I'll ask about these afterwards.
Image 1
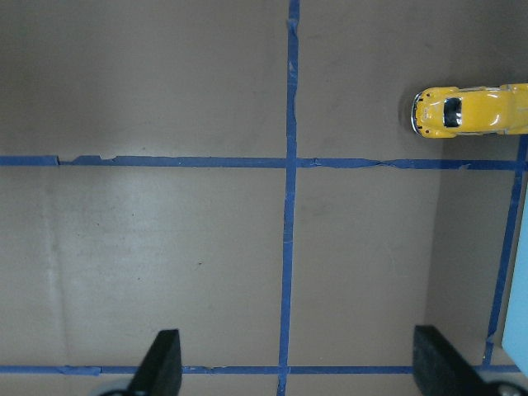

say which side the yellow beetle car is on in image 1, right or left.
right
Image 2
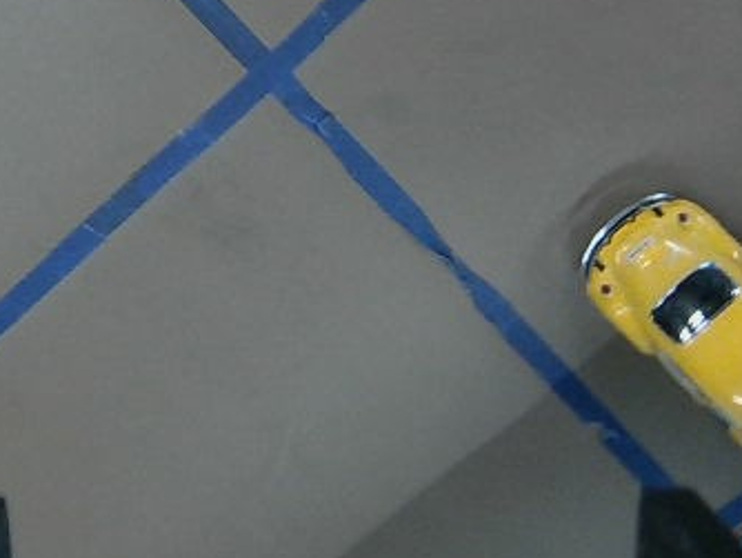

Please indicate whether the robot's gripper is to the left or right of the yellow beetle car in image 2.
left
